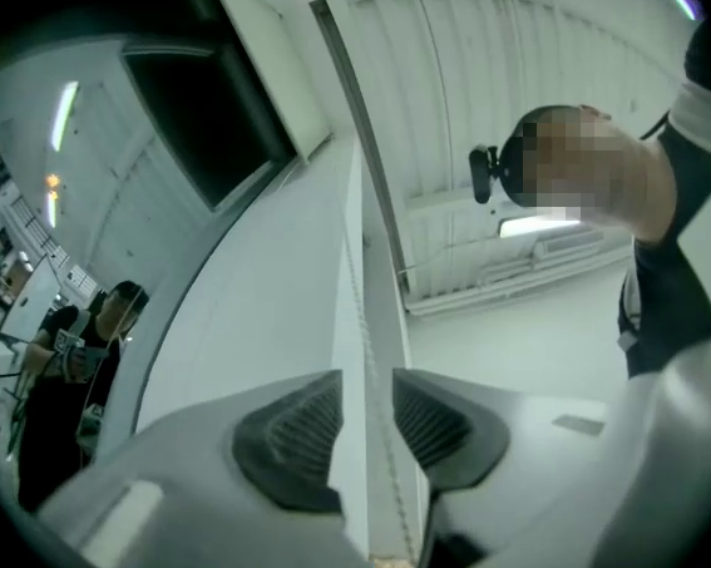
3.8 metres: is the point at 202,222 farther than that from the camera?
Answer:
nope
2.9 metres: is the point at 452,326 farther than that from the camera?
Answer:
nope
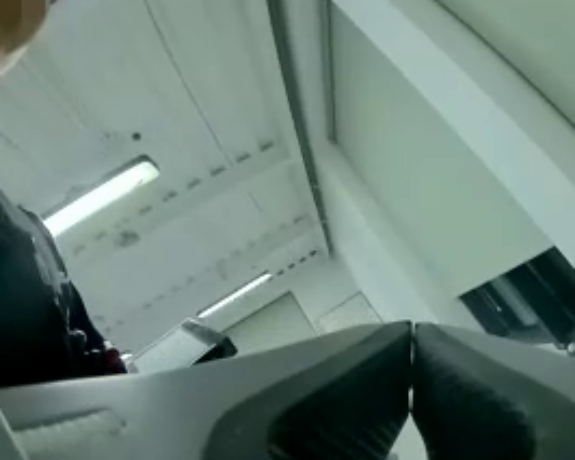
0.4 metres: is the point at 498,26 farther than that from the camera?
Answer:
yep
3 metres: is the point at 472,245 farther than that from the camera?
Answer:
nope
